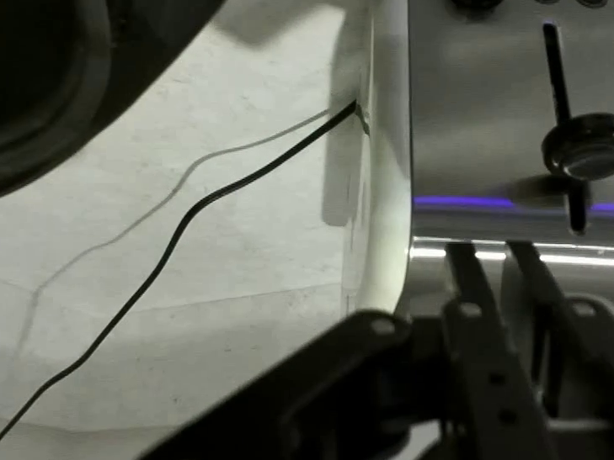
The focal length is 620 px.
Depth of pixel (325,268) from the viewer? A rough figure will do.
Seen from the camera, pixel (325,268) lies at a depth of 68 cm.
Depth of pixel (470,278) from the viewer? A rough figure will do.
Seen from the camera, pixel (470,278) lies at a depth of 14 cm.
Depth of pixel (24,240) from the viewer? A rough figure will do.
Seen from the camera, pixel (24,240) lies at a depth of 67 cm.
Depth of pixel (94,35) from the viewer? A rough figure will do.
Seen from the camera, pixel (94,35) lies at a depth of 16 cm.
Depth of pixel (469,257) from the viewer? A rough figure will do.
Seen from the camera, pixel (469,257) lies at a depth of 15 cm.
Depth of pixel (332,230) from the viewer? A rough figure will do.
Seen from the camera, pixel (332,230) lies at a depth of 60 cm.
